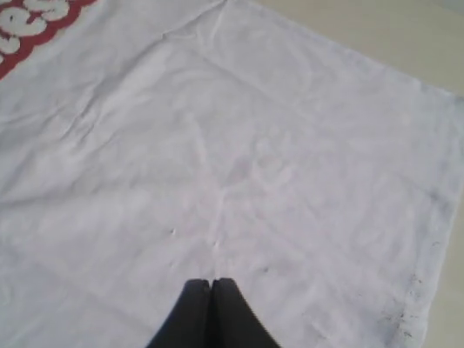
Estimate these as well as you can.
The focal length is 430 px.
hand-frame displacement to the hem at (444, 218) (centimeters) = 20.1 right, 7.4 down, 23.2 forward
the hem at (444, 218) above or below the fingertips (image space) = above
